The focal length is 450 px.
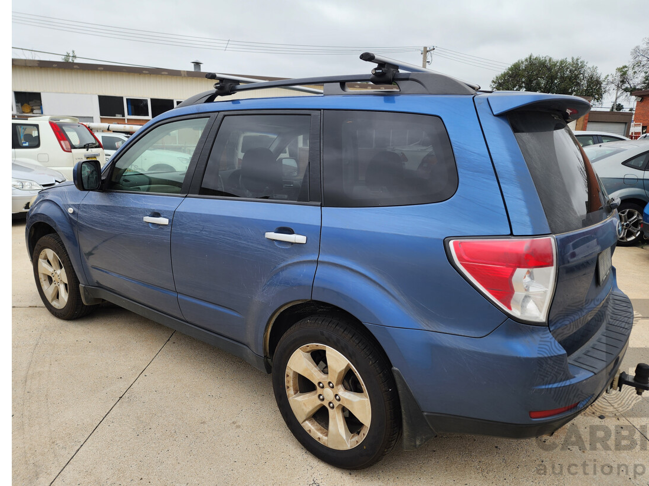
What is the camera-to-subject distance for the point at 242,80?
304 cm

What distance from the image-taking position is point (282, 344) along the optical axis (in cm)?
228

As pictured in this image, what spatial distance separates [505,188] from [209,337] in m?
1.93

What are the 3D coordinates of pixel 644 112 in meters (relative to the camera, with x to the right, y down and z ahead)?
(20.07, -8.18, 27.76)

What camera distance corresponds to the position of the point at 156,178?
311cm

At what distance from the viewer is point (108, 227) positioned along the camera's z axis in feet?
10.6

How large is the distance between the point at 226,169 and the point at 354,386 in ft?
4.64

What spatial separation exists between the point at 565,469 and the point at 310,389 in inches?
52.4

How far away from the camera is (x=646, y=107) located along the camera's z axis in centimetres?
2762

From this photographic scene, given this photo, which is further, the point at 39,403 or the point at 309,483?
the point at 39,403

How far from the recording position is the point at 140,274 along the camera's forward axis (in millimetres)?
3079

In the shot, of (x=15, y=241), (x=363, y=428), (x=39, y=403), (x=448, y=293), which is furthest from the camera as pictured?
(x=15, y=241)

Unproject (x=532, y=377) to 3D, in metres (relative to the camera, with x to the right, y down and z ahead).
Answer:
(0.77, 0.49, 1.64)

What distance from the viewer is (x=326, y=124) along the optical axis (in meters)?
2.23

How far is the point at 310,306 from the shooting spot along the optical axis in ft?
7.36

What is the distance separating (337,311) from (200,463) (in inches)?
41.4

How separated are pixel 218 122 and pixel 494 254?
185 cm

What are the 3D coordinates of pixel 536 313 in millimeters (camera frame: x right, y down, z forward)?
(784, 259, 1646)

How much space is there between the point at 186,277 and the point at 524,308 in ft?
6.28

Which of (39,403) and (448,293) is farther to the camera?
(39,403)

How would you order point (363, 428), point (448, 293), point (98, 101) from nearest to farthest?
point (448, 293) → point (363, 428) → point (98, 101)

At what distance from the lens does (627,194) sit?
667cm
